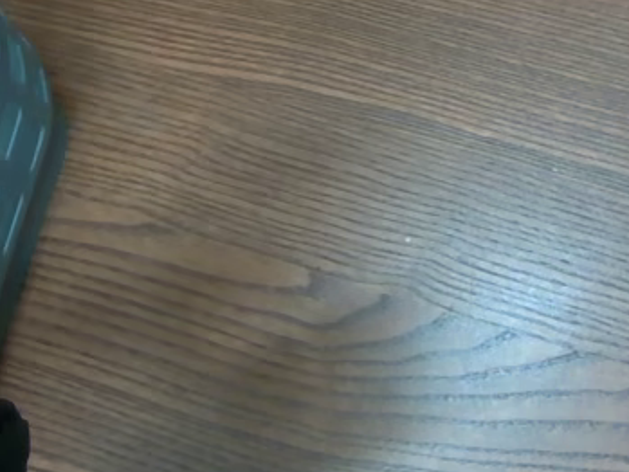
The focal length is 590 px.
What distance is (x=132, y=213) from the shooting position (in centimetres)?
29.6

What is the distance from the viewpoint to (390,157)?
0.961 feet

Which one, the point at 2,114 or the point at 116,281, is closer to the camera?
the point at 2,114

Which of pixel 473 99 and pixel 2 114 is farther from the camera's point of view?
pixel 473 99

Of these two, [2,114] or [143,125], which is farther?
[143,125]

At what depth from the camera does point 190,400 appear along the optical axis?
0.931 ft

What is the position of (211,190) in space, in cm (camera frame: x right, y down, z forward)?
(-5.1, -2.3, 29.5)

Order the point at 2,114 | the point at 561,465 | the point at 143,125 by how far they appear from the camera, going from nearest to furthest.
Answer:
the point at 2,114 → the point at 561,465 → the point at 143,125

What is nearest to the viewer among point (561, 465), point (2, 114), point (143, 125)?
point (2, 114)

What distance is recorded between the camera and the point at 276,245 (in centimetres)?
29.0

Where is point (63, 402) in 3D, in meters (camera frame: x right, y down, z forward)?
(-0.122, 0.081, 0.287)

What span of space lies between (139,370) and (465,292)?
163 millimetres

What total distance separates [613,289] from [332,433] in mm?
153

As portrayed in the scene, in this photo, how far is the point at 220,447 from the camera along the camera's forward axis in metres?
0.281

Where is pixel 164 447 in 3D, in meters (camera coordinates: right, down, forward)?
(-0.071, 0.101, 0.282)

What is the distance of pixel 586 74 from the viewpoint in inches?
11.55

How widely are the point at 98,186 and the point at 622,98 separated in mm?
270

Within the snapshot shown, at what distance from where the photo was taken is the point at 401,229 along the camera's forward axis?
289mm

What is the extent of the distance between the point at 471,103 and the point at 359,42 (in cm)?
6.5

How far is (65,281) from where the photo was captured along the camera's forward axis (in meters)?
0.293

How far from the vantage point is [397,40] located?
30.0cm

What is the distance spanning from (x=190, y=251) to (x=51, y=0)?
15.5cm

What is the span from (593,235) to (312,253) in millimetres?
138
